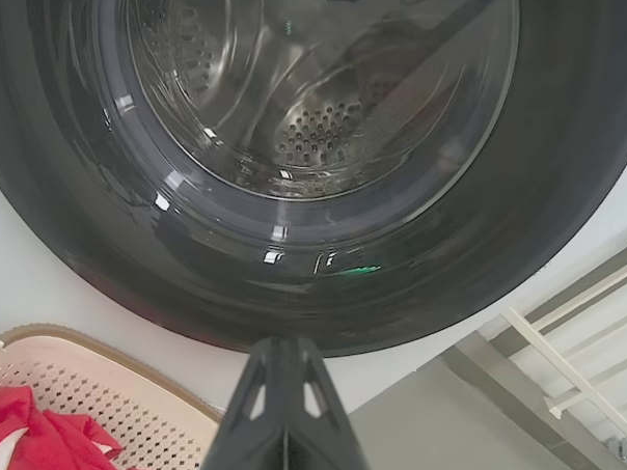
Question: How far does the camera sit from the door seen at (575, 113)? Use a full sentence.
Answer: The estimated depth of the door seen at (575, 113) from the camera is 366 millimeters.

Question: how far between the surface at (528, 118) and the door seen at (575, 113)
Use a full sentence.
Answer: The direct distance between the surface at (528, 118) and the door seen at (575, 113) works out to 30 millimeters.

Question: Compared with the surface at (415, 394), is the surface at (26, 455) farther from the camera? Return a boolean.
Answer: False

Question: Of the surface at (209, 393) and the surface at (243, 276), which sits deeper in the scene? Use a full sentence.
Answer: Of the surface at (209, 393) and the surface at (243, 276), the one with the larger depth is the surface at (209, 393).

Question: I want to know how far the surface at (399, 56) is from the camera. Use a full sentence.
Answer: Measured from the camera, the surface at (399, 56) is 391 millimeters away.

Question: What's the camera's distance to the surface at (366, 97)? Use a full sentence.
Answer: The surface at (366, 97) sits 412 millimeters from the camera.

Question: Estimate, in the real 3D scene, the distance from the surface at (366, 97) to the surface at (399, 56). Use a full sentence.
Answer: The estimated distance from the surface at (399, 56) to the surface at (366, 97) is 38 millimeters.

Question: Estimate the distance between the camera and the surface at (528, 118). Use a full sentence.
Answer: The depth of the surface at (528, 118) is 377 millimeters.

